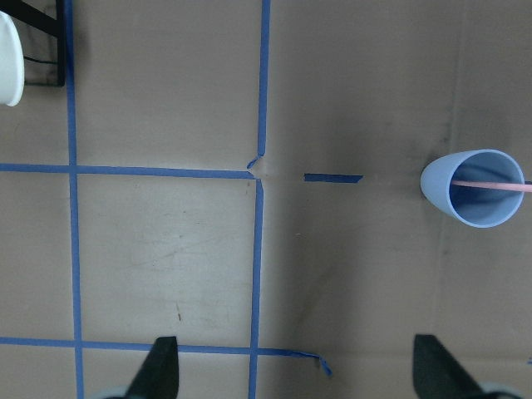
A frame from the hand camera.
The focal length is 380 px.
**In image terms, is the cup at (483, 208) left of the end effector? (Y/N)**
N

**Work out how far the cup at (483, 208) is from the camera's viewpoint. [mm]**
434 mm

